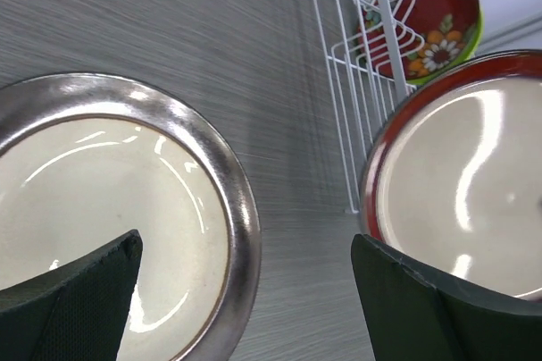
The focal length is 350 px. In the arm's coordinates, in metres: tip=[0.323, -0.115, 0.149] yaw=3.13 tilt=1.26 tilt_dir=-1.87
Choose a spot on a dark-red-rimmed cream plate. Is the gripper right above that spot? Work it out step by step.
Dark-red-rimmed cream plate: at (454, 182)
Going straight down, the gripper lands at: (122, 260)
Offset right in the picture ≈ 0.175 m
Offset up in the picture ≈ 0.055 m
Picture right, in the arm's axes = (cos(yaw), sin(yaw)) = (cos(3.13), sin(3.13)) = (-1.000, 0.012)
Picture up, in the arm's axes = (-sin(yaw), cos(yaw)) = (-0.012, -1.000)
Move = offset right × picture right + offset up × picture up = 0.175 × (-1.000, 0.012) + 0.055 × (-0.012, -1.000) = (-0.176, -0.053) m
New position = tip + move = (0.323, -0.115) + (-0.176, -0.053) = (0.147, -0.168) m
Distance to move = √((-0.176)² + (-0.053)²) = 0.184 m
Lined up (within 0.02 m)? 0.184 ≥ 0.02, so no
